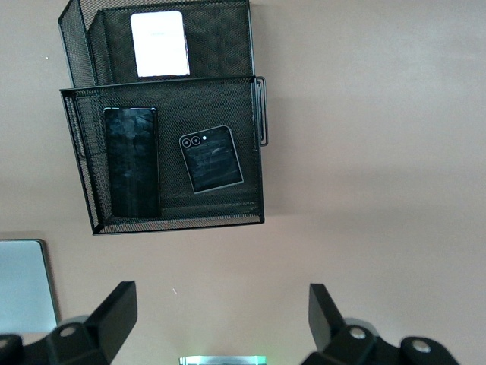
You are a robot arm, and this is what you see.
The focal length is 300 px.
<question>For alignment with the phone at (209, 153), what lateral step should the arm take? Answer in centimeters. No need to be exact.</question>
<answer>left 3 centimeters</answer>
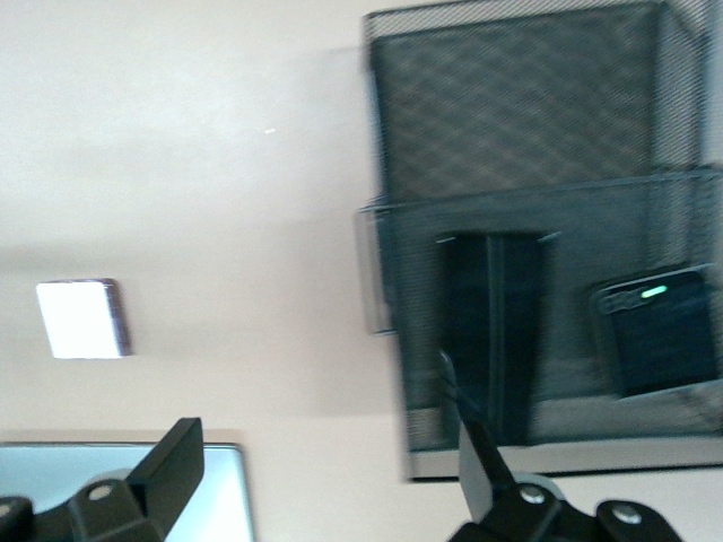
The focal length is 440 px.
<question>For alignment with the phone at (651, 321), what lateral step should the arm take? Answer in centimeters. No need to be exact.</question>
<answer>right 20 centimeters</answer>
